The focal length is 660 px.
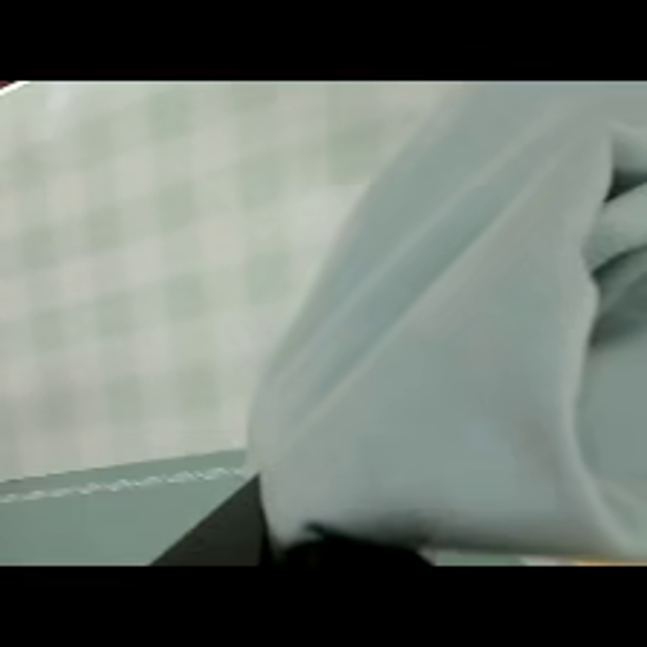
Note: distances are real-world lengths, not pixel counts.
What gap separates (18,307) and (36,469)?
0.17m

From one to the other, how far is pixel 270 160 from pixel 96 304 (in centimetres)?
21.6

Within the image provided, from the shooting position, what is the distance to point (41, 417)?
0.67 m

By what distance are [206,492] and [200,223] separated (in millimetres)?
236

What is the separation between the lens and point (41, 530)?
2.222 feet

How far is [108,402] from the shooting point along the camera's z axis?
2.066ft

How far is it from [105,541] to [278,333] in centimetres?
27.9

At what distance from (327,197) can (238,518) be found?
1.307 feet

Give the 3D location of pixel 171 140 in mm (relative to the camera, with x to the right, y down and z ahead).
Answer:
(-94, -189, 570)

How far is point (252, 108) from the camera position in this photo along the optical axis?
0.54m

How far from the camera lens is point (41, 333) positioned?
649 mm

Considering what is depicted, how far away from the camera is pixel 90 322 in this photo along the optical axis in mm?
627

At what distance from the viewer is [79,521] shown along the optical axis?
25.82 inches

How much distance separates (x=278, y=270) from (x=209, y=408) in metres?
0.14

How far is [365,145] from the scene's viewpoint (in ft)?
1.63

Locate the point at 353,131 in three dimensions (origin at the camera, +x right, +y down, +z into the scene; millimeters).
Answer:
(55, -172, 500)

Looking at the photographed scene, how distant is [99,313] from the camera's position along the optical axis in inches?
24.47

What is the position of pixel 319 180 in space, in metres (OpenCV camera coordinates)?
(0.030, -0.140, 0.517)
